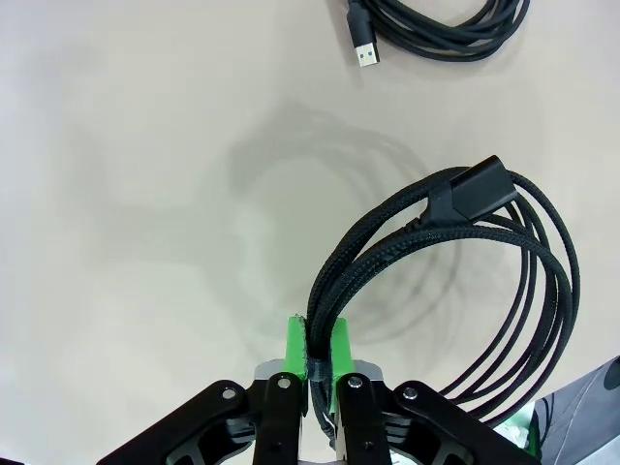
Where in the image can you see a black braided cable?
(455,281)

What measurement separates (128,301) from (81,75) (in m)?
0.163

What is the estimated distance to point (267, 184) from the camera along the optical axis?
206 millimetres

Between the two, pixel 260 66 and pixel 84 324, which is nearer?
pixel 260 66

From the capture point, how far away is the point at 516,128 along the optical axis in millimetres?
198

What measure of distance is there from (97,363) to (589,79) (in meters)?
0.460

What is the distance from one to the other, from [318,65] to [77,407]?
36.9 centimetres

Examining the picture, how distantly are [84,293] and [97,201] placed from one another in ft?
0.246

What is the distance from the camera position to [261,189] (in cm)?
20.7

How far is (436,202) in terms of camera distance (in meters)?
0.118

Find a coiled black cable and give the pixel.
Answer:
(465, 192)

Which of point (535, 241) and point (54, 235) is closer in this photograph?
point (535, 241)

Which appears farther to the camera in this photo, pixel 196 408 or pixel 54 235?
pixel 54 235

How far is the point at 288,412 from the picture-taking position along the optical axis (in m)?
0.086

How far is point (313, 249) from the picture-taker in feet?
0.722

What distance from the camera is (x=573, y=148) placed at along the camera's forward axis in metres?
0.202

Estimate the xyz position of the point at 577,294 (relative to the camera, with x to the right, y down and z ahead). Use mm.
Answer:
(144, 30, 150)

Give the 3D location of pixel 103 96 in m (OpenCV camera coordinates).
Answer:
(-0.134, -0.092, 0.184)

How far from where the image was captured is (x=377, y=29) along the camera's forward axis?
0.577ft
